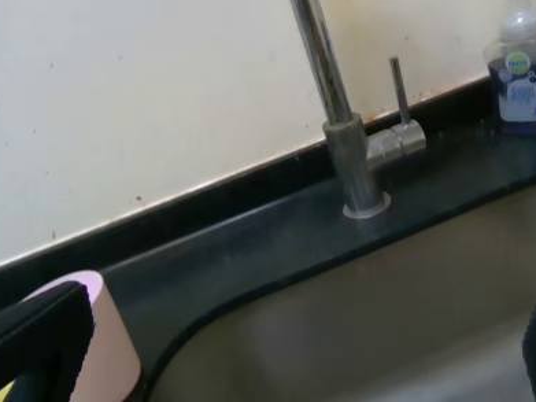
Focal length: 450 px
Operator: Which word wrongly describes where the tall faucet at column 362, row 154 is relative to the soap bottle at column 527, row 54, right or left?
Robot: right
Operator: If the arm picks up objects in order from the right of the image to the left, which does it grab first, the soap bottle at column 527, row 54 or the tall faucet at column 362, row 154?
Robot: the soap bottle
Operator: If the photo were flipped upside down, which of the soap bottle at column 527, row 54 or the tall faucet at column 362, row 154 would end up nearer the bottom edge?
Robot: the soap bottle
